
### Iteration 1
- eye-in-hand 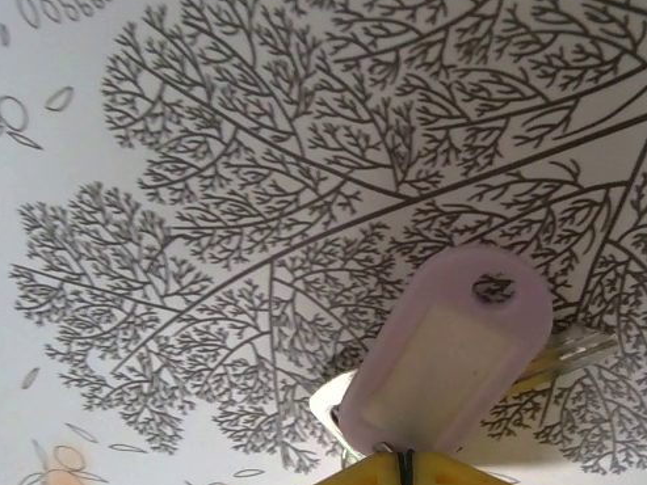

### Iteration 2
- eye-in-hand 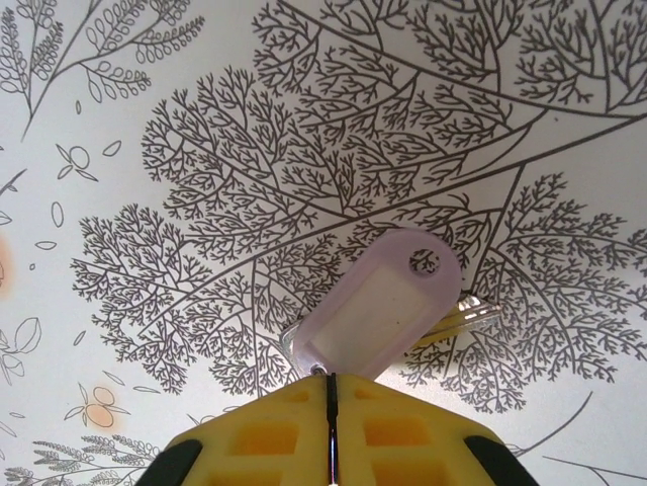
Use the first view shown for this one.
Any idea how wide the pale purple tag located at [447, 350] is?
2.3 centimetres

